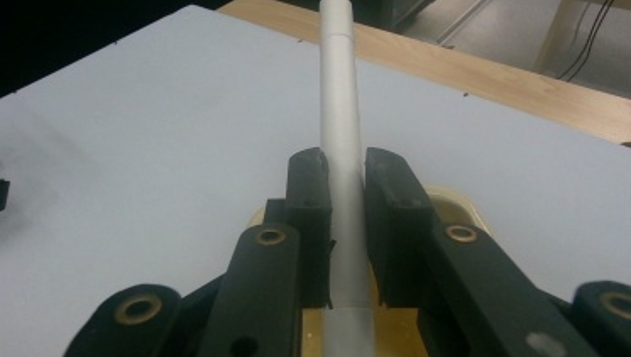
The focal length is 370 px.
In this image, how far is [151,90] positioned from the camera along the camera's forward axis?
15.06 inches

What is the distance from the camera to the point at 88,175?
1.002 ft

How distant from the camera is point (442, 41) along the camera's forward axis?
164.9 centimetres

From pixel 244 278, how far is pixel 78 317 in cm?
21.9

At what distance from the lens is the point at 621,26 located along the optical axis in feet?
5.402

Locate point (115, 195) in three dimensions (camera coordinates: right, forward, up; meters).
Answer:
(-0.157, 0.288, -0.013)

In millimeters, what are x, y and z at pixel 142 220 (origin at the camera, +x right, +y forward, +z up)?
(-127, 270, -31)

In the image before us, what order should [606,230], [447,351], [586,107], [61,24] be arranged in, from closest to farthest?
[447,351], [606,230], [586,107], [61,24]

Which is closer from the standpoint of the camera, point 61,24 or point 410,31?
point 61,24

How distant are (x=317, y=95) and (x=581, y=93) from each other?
0.264 m

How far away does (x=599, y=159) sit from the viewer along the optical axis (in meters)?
0.278

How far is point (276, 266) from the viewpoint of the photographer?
0.212 ft

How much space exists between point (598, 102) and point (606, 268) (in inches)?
8.25

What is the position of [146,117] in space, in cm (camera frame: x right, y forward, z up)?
(-16.2, 35.3, 5.8)

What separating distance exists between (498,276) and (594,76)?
1731 millimetres

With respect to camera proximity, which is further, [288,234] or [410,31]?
[410,31]

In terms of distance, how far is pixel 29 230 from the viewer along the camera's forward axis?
0.269 meters

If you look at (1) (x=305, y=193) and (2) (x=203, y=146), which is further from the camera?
(2) (x=203, y=146)

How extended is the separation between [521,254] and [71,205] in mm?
325

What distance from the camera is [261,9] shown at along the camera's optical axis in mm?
534

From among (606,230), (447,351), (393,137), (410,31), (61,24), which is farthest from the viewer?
(410,31)

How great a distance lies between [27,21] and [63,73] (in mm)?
286

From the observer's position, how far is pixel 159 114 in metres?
0.355
